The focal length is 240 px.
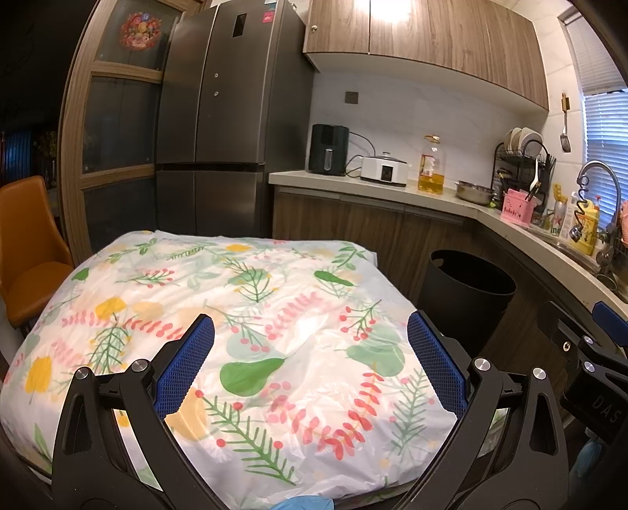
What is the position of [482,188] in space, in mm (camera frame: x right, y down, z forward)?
(988, -358, 1089)

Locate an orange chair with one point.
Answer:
[30,252]

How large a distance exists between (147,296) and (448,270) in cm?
66.7

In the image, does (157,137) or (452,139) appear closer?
(157,137)

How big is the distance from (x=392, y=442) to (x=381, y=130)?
156.9cm

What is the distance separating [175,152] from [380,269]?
1202 millimetres

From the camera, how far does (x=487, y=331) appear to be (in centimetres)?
36.8

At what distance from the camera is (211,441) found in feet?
0.52

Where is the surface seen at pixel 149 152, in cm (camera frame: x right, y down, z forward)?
(-98.8, -59.5, 113.0)

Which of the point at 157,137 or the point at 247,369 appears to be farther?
the point at 157,137

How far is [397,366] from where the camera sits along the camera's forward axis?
0.29 metres

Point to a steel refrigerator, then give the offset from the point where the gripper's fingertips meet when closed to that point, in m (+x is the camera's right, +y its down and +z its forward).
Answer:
(224,117), offset (-0.388, -0.628, 0.776)

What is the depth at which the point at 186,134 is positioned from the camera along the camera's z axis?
0.98 m

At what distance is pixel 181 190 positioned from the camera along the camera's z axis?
109.9 cm

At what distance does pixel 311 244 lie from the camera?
71.0cm

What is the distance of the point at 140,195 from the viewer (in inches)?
44.16

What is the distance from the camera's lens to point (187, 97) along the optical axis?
0.91 m

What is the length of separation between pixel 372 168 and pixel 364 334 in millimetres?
1037

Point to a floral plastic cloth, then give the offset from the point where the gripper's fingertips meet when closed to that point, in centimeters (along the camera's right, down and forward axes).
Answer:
[243,314], offset (-10.4, 6.5, 22.1)

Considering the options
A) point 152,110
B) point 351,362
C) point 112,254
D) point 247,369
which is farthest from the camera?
point 152,110
